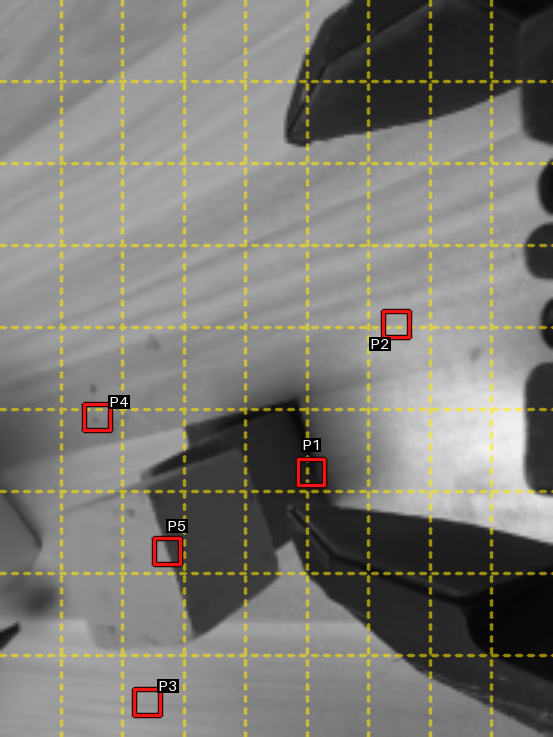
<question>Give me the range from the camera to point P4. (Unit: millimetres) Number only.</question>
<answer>282</answer>
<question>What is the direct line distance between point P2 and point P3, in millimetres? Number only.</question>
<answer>209</answer>
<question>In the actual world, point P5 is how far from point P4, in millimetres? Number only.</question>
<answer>136</answer>
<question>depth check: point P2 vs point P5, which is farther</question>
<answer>point P2</answer>
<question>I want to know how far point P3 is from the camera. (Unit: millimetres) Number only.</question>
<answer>283</answer>
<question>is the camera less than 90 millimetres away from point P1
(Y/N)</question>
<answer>N</answer>
